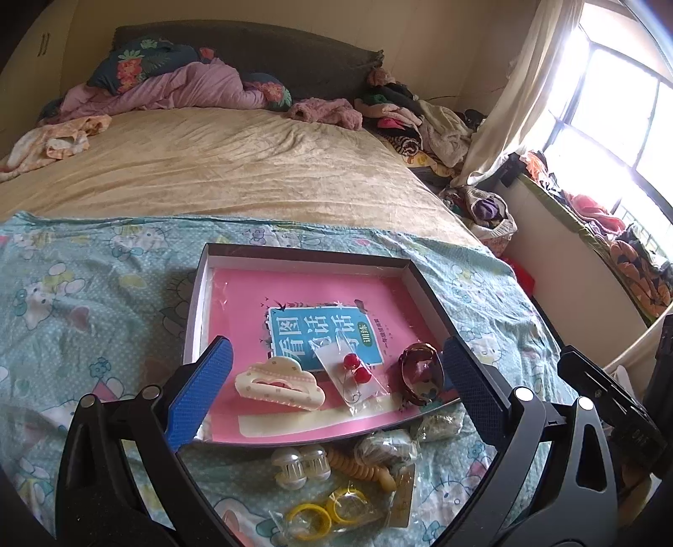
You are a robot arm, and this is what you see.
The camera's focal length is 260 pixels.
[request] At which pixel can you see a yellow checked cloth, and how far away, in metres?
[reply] not in the image
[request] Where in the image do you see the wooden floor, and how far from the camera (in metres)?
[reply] no wooden floor in this image
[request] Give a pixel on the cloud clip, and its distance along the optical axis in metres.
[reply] (x=280, y=381), 0.201 m
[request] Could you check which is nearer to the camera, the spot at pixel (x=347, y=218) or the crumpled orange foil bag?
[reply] not found
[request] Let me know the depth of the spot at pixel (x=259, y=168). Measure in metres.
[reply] 0.578
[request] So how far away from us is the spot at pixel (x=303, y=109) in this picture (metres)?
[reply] 1.124
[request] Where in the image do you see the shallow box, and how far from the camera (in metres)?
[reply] (x=198, y=303), 0.239 m
